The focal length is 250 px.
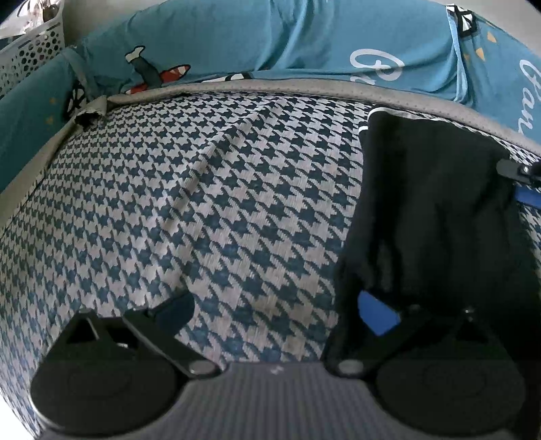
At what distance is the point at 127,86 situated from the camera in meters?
0.361

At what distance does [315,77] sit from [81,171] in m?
0.343

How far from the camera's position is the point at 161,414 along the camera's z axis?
0.131ft

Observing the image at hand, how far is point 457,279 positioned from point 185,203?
22.6 cm

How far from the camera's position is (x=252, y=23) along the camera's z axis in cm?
27.3

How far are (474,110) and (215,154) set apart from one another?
14.70 inches

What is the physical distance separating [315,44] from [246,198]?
0.851 ft

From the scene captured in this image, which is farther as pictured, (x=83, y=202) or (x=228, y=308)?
(x=83, y=202)

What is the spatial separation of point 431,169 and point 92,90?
0.601 m

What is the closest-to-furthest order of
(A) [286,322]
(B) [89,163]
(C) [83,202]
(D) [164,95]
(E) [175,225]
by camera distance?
1. (A) [286,322]
2. (E) [175,225]
3. (C) [83,202]
4. (B) [89,163]
5. (D) [164,95]

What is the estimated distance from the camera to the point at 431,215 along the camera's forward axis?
15.6cm

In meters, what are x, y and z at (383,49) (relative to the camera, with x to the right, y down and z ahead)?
(0.150, -0.256, 0.260)

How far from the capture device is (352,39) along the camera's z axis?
0.863 feet

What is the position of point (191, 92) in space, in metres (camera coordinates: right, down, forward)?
(-0.129, -0.212, 0.324)

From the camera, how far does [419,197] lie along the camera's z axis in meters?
0.164

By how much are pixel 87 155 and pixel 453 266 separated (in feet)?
1.423

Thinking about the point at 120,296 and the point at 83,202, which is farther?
the point at 83,202

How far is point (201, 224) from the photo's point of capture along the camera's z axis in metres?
0.199

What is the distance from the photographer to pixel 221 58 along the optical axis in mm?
316

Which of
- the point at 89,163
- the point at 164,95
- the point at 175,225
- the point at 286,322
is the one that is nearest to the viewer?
the point at 286,322

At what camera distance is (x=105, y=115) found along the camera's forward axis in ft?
1.116

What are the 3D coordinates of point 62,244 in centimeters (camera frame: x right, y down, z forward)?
(-22.5, 1.2, 19.3)

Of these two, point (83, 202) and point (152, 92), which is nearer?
point (83, 202)
